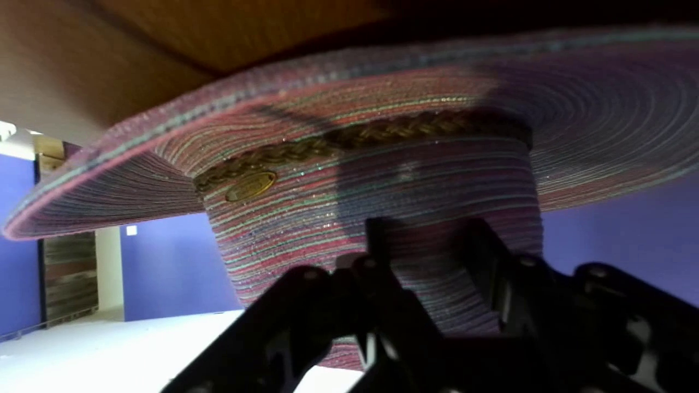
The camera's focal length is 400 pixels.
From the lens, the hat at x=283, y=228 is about 15.7 centimeters away.
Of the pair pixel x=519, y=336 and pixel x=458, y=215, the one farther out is pixel x=458, y=215.
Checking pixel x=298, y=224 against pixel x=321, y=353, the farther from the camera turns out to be pixel x=298, y=224.
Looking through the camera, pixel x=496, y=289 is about 13.4 centimeters away.
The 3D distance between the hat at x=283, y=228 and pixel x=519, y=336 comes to 9.3 centimeters.
